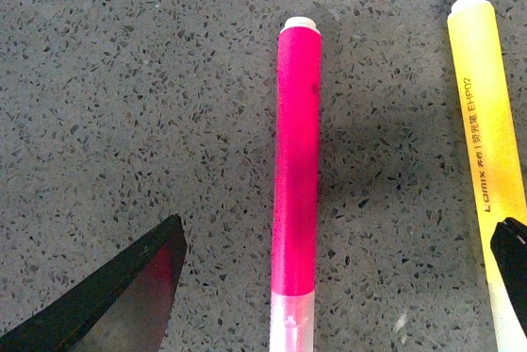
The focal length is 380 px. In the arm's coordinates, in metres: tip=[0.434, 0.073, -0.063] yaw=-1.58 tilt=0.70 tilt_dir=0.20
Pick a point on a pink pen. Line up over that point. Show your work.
Pink pen: at (298, 67)
Going straight down, the gripper lands at: (339, 221)
Error right in the picture ≈ -0.013 m
Error up in the picture ≈ 0.052 m
Picture right, in the arm's axes = (cos(yaw), sin(yaw)) = (cos(-1.58), sin(-1.58)) = (-0.009, -1.000)
Picture up, in the arm's axes = (-sin(yaw), cos(yaw)) = (1.000, -0.009)
Move = error right × picture right + error up × picture up = -0.013 × (-0.009, -1.000) + 0.052 × (1.000, -0.009) = (0.052, 0.013) m
Target = tip + move = (0.434, 0.073) + (0.052, 0.013) = (0.486, 0.086) m
Distance to move = √(0.052² + 0.013²) = 0.054 m
Lined up before moving (within 0.02 m)? 0.054 ≥ 0.02, so no
